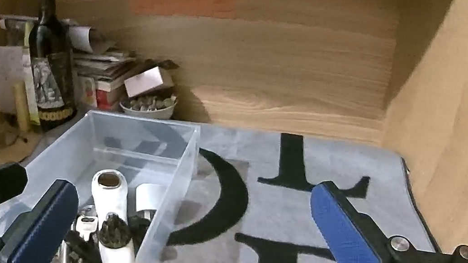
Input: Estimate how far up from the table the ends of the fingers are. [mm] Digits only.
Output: 153
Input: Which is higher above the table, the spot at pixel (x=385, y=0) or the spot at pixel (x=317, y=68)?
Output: spot at pixel (x=385, y=0)
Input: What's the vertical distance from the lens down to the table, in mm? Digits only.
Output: 237
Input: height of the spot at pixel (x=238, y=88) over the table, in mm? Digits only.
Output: 63
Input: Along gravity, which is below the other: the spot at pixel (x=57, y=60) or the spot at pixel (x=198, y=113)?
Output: spot at pixel (x=198, y=113)
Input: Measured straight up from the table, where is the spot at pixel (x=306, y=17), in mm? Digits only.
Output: 210
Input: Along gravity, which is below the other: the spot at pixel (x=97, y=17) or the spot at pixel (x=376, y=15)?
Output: spot at pixel (x=97, y=17)
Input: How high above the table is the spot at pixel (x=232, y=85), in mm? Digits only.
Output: 67
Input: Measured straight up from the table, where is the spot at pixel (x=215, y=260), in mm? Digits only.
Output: 0
